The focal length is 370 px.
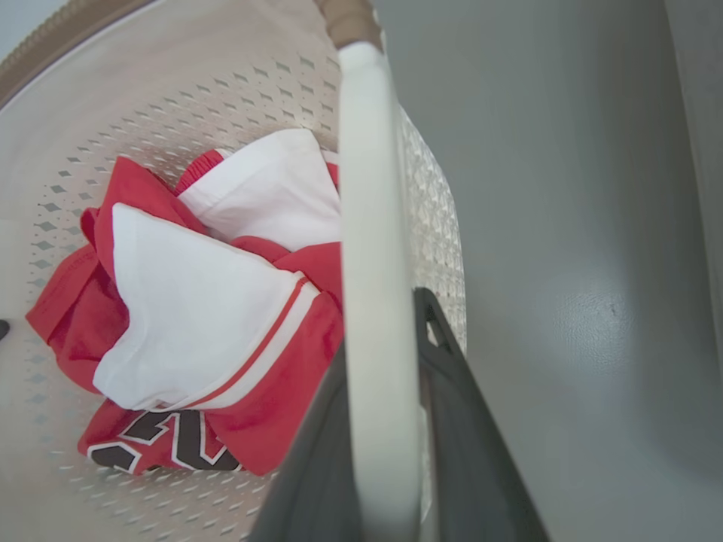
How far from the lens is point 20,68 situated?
0.163 metres

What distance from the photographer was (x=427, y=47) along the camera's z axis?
0.225m

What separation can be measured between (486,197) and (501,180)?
1.2 centimetres

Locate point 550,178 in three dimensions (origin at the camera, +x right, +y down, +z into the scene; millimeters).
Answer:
(105, -51, 195)

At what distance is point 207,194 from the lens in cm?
21.3

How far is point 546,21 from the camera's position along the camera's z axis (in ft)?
0.640

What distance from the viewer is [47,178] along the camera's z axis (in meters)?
0.224

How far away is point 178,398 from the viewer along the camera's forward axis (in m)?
0.221

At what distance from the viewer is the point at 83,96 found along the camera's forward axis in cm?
17.7

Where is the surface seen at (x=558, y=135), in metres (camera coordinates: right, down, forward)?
(0.108, -0.074, 0.192)

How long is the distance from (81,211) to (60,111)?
0.261 feet

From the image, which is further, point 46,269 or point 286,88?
point 46,269

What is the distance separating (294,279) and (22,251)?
18.6 cm

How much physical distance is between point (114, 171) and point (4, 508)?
0.191m

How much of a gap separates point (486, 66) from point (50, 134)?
0.246m

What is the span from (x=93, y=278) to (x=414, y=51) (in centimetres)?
25.3

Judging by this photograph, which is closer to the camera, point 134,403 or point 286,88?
point 286,88

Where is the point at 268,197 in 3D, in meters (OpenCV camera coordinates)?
(-0.051, -0.041, 0.207)

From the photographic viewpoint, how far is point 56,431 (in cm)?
23.7

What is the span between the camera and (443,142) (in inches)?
8.72
